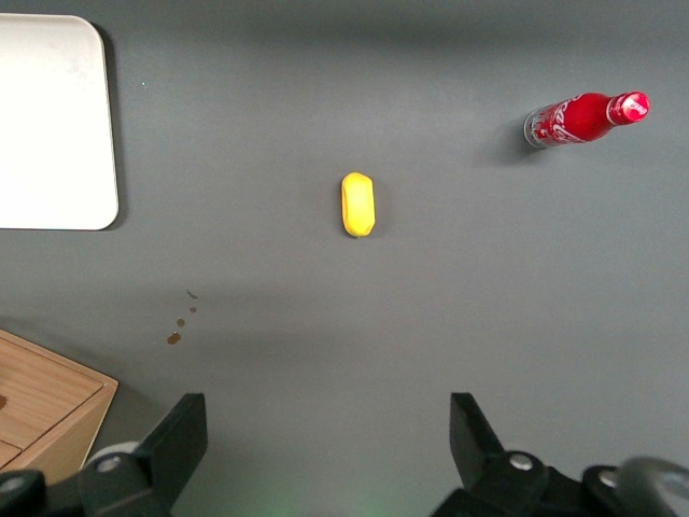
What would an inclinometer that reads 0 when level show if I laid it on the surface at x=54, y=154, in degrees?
0

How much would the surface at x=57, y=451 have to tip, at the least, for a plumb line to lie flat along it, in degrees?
0

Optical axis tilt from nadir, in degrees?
12

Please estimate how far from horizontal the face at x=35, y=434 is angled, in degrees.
88

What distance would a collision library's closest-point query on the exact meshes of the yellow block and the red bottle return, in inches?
8

